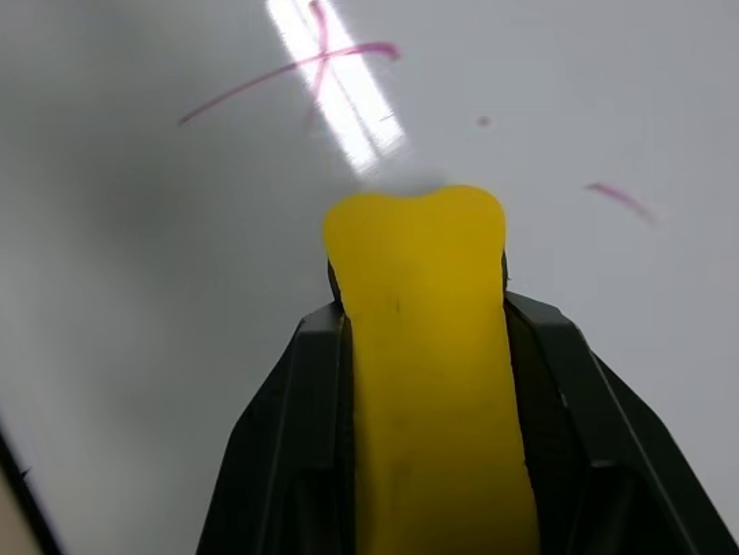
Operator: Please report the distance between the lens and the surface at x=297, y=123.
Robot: 12.6 cm
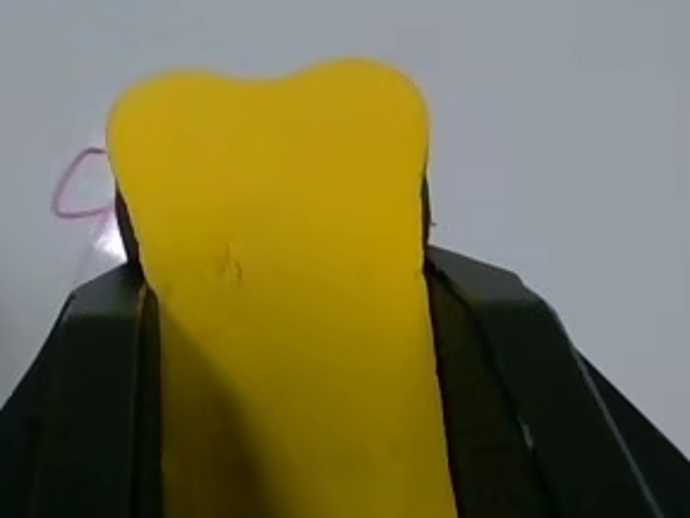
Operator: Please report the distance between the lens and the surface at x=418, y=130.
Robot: 10.1 cm
